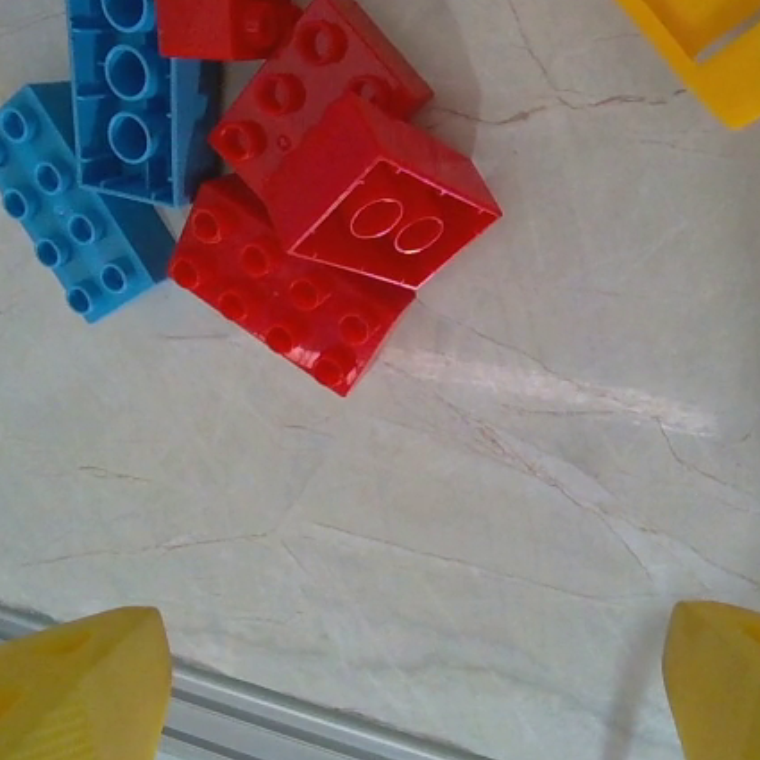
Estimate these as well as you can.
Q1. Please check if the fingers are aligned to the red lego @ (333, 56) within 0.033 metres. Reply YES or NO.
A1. NO

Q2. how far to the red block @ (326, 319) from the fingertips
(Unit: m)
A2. 0.113 metres

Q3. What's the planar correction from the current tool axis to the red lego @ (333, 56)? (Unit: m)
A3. 0.018 metres left / 0.067 metres up

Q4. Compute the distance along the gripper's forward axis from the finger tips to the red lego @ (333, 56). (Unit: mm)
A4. 108 millimetres

